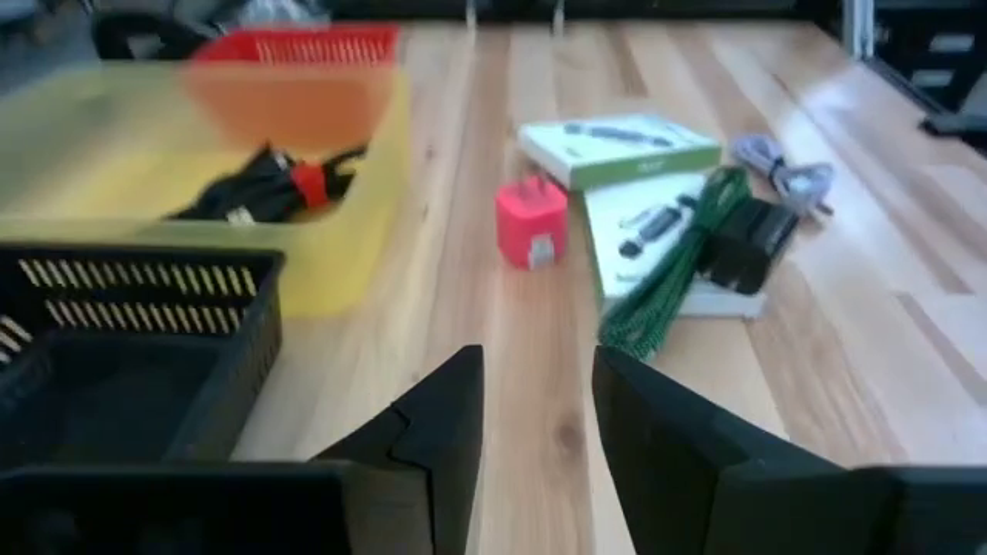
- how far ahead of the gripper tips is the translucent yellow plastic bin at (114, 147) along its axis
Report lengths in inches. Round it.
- ~12 in
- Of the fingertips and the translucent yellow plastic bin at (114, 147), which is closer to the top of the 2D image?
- the translucent yellow plastic bin at (114, 147)
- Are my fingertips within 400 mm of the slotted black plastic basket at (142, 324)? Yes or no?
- yes
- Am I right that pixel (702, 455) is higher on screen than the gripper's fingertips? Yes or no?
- no
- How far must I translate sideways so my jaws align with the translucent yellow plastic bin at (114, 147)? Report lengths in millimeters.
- left 307 mm
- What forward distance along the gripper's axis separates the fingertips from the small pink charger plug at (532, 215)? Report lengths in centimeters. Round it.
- ~17 cm
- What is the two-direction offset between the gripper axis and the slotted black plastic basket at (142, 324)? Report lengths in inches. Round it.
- left 7 in; down 2 in
